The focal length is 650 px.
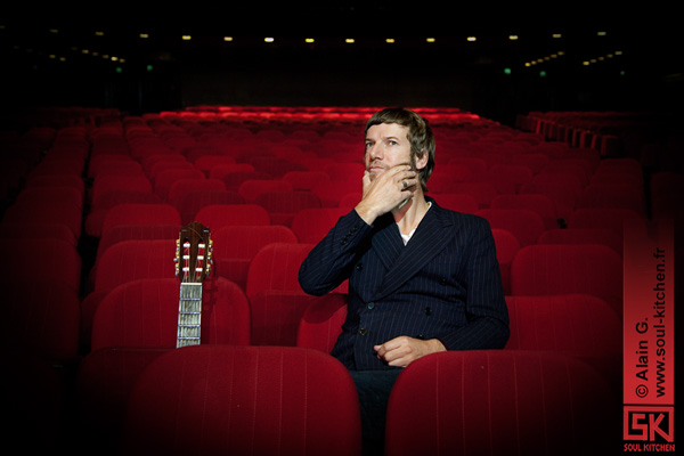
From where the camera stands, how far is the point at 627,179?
235 inches

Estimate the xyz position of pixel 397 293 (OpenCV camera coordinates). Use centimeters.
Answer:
(18, 22, 214)

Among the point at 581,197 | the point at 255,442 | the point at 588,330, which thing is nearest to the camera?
the point at 255,442

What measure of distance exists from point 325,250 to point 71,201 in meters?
3.27

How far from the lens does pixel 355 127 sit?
14406 mm

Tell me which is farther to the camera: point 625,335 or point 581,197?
point 581,197

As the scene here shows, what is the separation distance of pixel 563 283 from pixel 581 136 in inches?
409

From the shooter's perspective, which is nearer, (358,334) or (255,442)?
(255,442)

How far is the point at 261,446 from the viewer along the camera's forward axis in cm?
158

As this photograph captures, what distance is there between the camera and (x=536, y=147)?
9.11 meters

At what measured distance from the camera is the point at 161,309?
2.40 m

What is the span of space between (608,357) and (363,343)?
74 centimetres

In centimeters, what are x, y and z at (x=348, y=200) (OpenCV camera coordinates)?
(5, -20, 469)

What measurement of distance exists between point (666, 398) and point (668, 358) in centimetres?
12

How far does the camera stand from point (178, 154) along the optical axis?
7770mm

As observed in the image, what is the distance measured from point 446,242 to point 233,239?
1.82 m

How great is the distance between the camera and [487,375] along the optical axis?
1.61 metres

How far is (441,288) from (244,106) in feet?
72.6

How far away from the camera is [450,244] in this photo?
7.08 feet

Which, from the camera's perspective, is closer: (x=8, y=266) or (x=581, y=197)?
(x=8, y=266)

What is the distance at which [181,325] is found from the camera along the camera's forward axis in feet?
7.07

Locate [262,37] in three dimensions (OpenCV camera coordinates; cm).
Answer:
(-213, -513, 1734)

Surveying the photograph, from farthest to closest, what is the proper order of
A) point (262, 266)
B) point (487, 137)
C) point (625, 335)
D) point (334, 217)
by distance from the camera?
point (487, 137)
point (334, 217)
point (262, 266)
point (625, 335)
